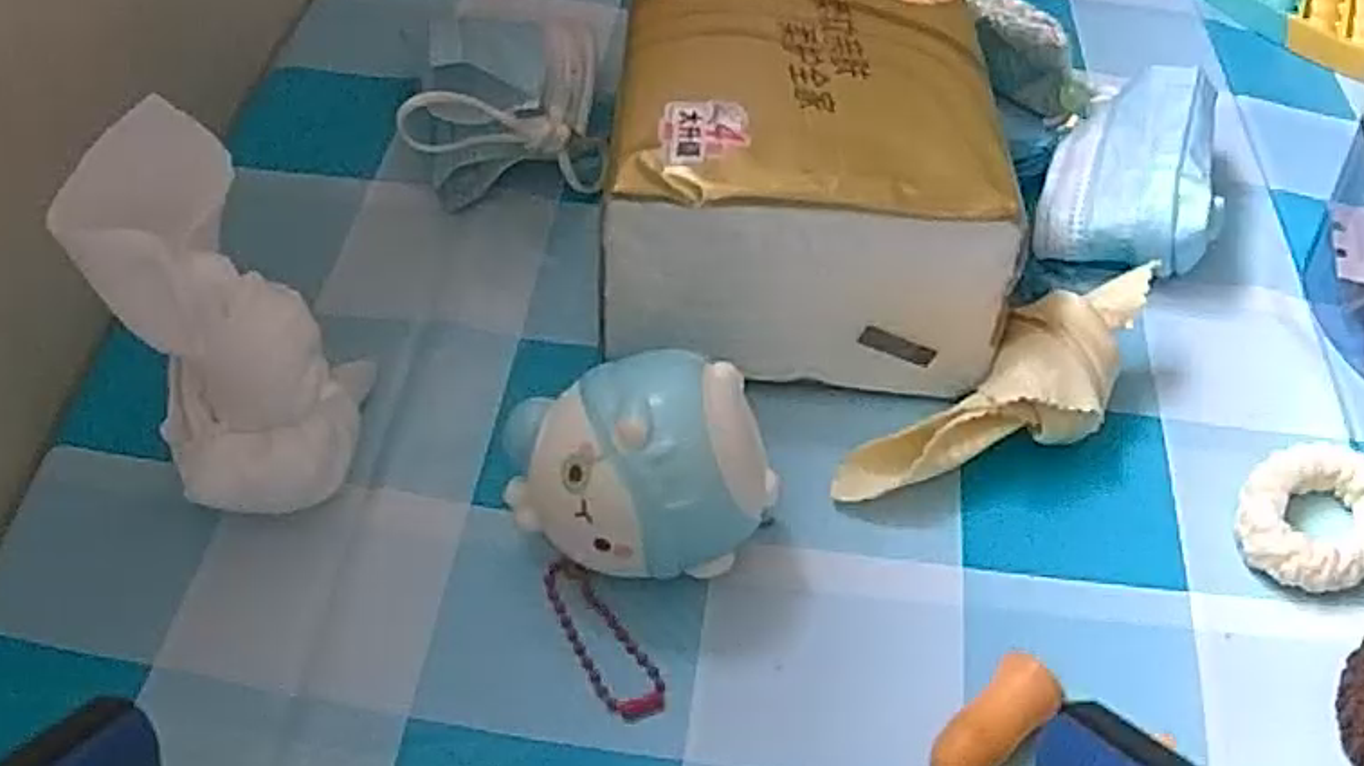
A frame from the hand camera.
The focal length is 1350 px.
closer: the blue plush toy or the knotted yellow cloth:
The blue plush toy.
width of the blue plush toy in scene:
2 inches.
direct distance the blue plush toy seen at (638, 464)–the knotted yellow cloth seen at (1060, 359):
4 inches.
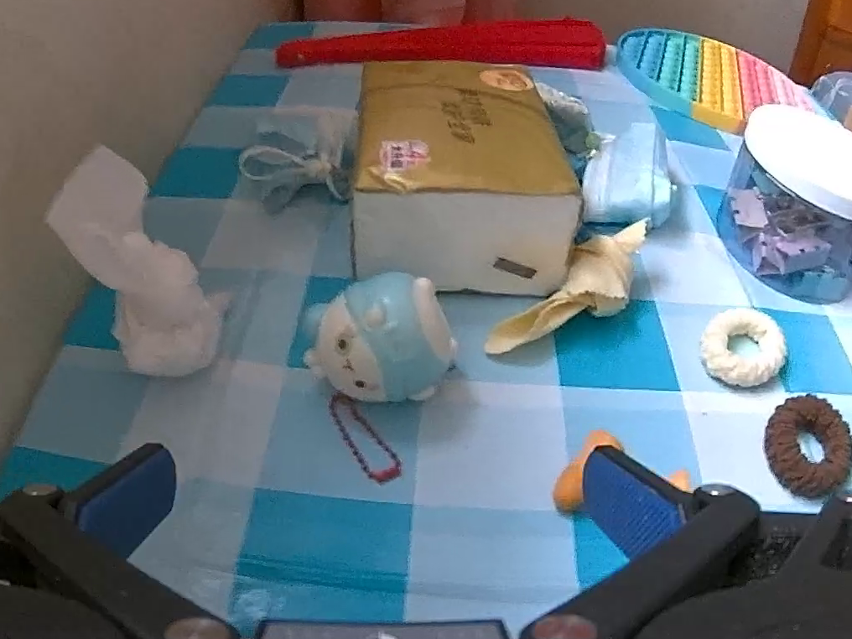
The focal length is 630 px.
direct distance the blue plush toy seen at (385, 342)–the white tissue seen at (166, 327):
3 inches.
